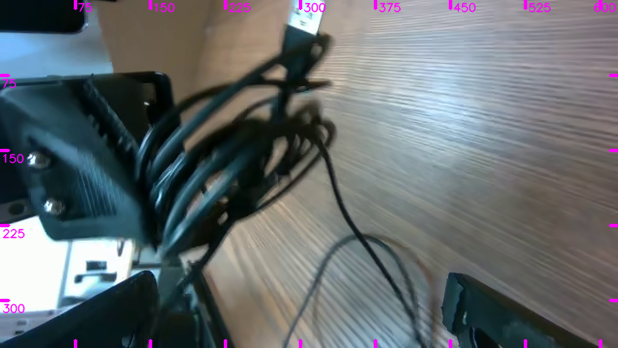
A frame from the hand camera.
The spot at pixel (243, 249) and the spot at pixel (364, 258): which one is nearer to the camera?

spot at pixel (364, 258)

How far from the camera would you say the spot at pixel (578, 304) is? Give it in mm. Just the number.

146

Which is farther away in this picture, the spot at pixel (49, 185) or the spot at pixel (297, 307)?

spot at pixel (297, 307)

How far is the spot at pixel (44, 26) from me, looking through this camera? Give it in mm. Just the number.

125

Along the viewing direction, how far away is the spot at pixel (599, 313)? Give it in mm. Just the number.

140

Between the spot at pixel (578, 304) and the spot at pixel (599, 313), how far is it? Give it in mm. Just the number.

7

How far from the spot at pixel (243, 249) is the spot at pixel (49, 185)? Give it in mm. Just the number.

336

